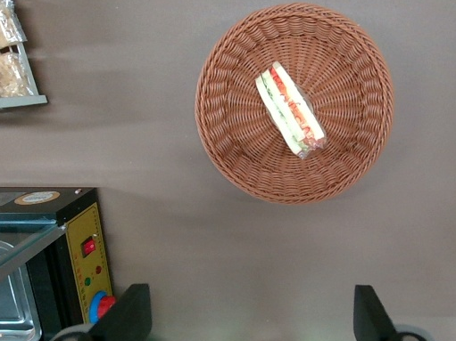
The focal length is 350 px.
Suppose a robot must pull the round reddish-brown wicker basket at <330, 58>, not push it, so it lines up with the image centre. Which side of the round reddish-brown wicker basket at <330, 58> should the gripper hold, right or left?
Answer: left
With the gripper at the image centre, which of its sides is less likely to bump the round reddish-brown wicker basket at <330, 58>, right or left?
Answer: left
